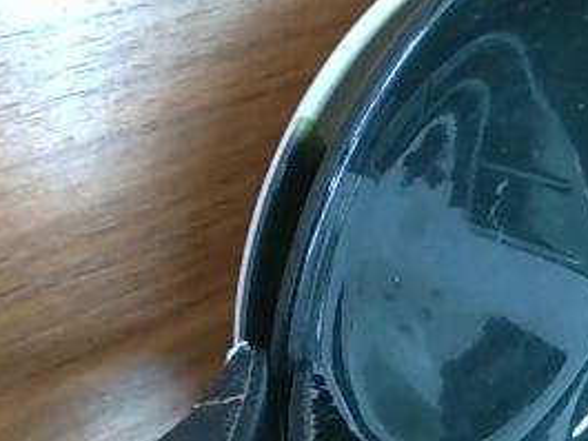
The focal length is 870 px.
Which of these is closer to the viewer: pixel 487,333 or pixel 396,74? -> Pixel 396,74.
Pixel 462,122 — depth, in cm? -> ~17.8 cm.
Camera-wise, pixel 9,357 or pixel 271,349, which is closer? -> Pixel 271,349.
